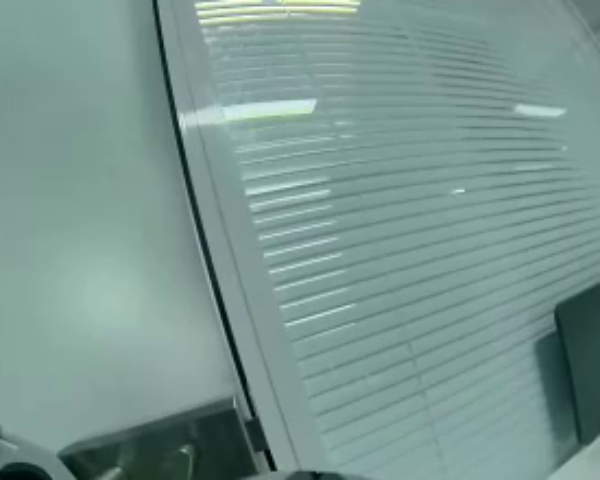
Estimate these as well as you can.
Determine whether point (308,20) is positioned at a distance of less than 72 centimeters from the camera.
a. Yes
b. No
a.
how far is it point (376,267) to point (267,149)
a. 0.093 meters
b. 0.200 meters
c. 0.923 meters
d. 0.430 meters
b.
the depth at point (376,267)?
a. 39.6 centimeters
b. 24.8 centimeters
a.
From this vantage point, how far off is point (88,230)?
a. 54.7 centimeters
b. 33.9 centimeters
b.
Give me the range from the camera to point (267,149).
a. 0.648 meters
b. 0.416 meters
b.
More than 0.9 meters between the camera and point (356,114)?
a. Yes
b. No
b.
